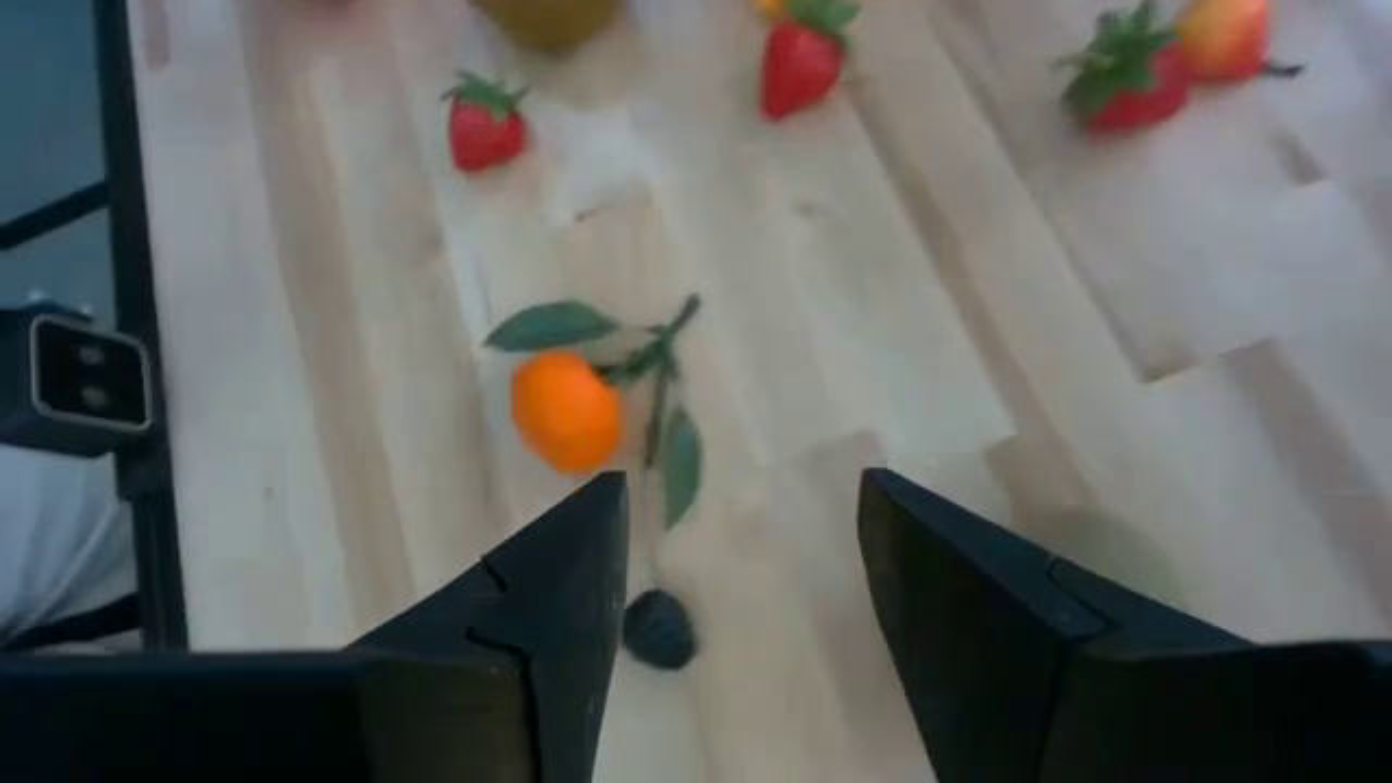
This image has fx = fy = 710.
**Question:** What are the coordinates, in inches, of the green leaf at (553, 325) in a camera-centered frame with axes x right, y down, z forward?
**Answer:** (-2.0, -0.9, 10.0)

